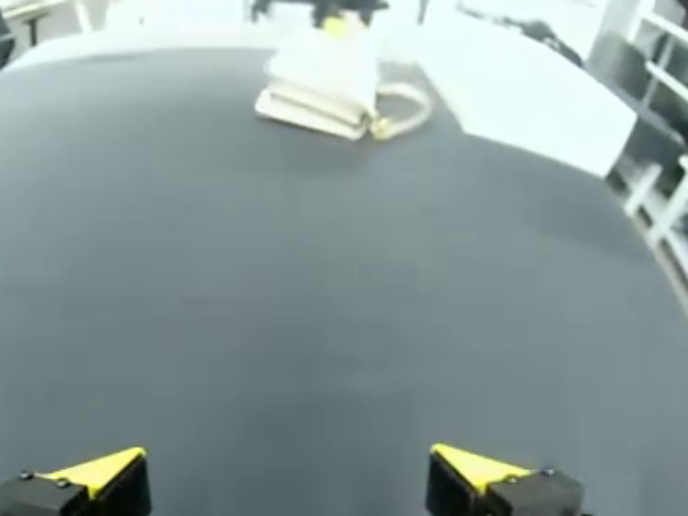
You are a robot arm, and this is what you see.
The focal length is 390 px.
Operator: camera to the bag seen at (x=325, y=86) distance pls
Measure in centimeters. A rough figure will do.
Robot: 44 cm
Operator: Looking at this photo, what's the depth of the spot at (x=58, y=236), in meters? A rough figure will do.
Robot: 0.28 m
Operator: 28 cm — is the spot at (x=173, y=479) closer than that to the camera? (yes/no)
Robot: yes
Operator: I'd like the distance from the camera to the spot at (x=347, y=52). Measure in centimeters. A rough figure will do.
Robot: 51 cm
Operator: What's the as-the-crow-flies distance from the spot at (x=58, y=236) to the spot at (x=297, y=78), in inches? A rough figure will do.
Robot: 12 in
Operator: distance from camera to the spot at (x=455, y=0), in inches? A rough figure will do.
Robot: 69 in
